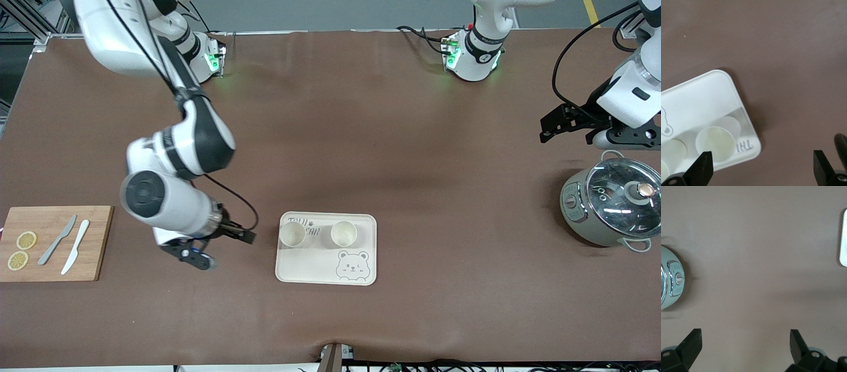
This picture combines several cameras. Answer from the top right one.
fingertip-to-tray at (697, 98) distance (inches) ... 10.8
